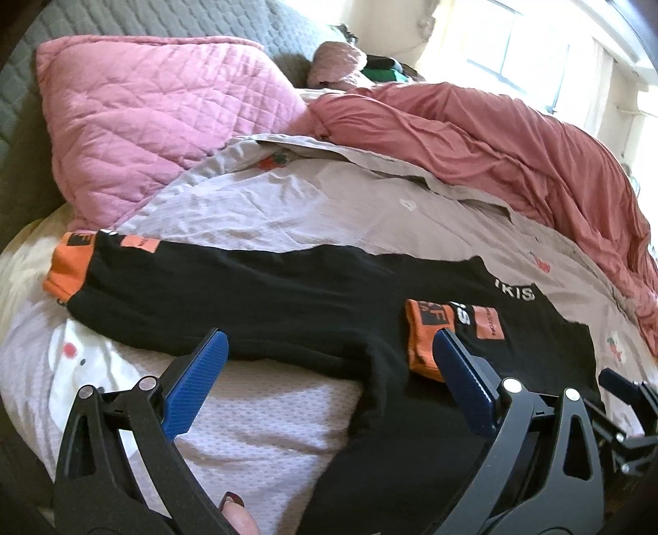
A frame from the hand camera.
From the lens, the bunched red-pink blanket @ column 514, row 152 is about 0.470 m away.
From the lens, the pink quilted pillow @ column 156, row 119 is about 0.293 m away.
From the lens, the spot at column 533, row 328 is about 0.244 m away.
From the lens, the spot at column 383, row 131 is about 0.538 m away.
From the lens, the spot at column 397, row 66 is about 1.344 m away.
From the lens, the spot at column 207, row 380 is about 0.087 m away.
